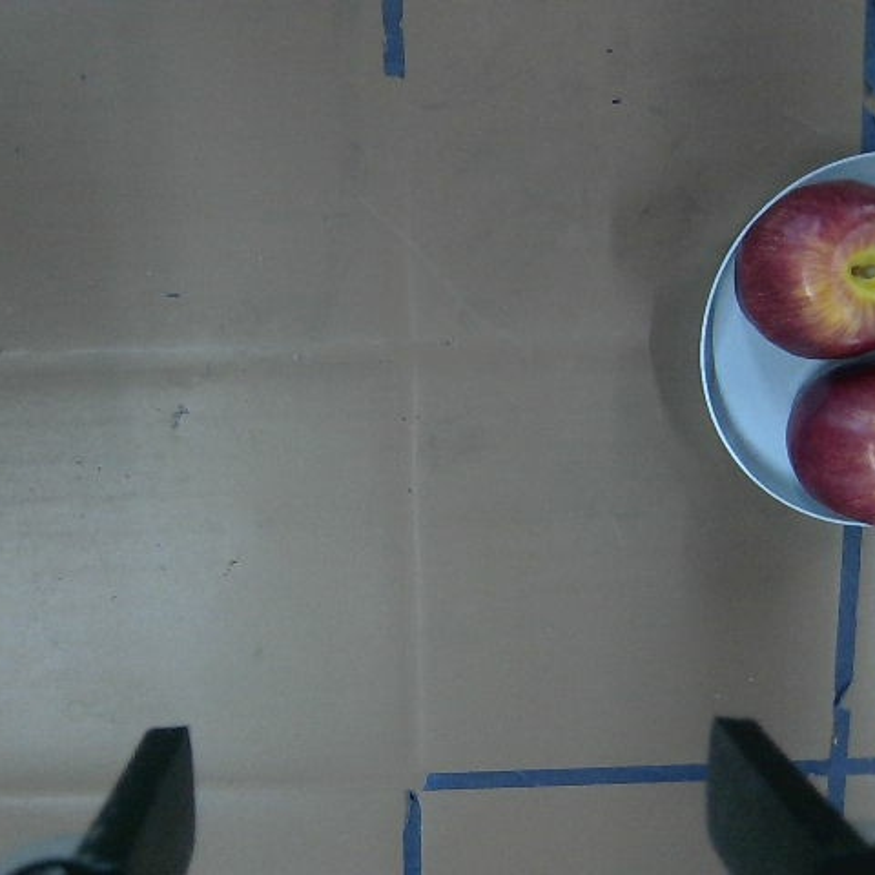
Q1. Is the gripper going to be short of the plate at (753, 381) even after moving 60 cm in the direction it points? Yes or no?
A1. no

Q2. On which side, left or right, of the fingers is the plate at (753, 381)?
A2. right

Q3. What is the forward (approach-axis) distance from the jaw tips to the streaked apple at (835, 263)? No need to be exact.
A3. 21 cm

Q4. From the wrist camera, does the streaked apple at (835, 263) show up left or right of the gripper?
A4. right

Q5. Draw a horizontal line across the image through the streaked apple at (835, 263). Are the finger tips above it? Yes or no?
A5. no

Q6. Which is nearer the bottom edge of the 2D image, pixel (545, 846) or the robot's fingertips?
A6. pixel (545, 846)

